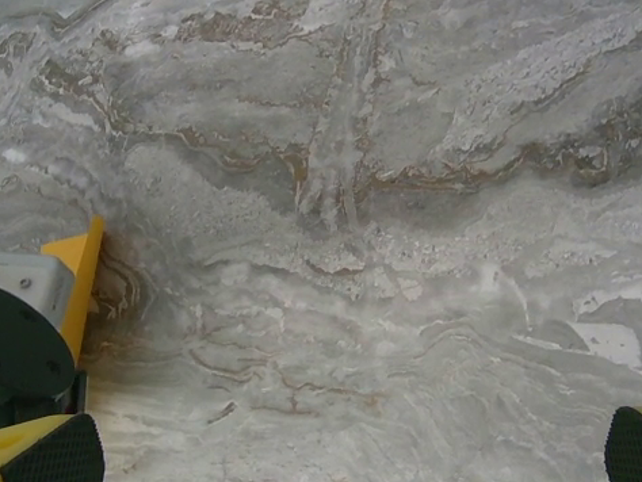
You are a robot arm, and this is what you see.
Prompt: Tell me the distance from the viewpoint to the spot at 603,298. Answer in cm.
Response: Maybe 27.3 cm.

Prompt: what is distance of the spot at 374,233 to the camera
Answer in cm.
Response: Maybe 33.4 cm.

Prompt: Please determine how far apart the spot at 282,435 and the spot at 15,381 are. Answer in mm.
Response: I'd say 180 mm.

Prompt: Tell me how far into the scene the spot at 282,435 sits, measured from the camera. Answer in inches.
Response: 13.0 in.

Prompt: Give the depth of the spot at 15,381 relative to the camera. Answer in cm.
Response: It's 18.6 cm away.

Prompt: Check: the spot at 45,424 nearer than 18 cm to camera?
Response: yes

